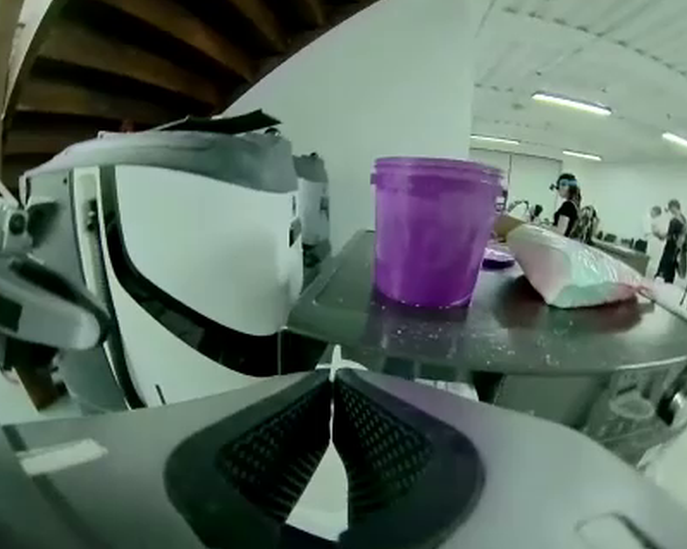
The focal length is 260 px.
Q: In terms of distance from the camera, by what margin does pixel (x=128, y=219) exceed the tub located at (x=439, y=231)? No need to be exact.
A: 9 cm farther.
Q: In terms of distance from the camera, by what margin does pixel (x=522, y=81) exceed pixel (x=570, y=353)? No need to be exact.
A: 227 cm farther.
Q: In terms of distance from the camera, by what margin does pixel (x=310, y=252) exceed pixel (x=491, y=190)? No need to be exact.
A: 93 cm farther.
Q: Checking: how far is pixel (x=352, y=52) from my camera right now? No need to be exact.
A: Approximately 122 cm.
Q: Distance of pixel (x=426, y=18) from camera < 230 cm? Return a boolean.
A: true
